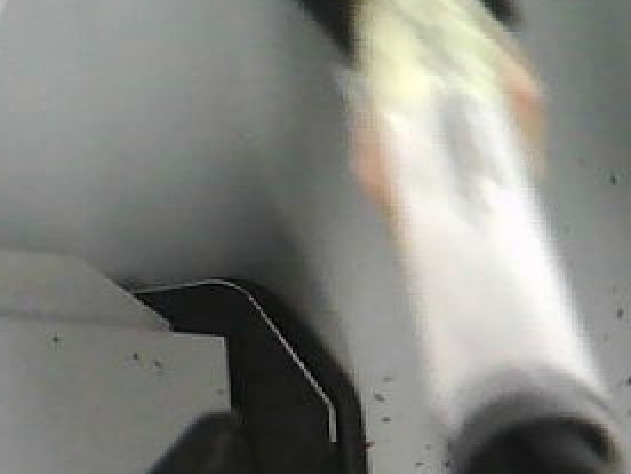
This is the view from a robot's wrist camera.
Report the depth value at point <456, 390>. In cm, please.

9.7 cm

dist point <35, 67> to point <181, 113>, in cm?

16.6 cm

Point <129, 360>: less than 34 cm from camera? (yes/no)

no

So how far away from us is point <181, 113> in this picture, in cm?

118.2 cm

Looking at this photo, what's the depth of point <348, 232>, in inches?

44.0 in

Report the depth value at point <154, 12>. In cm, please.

122.0 cm

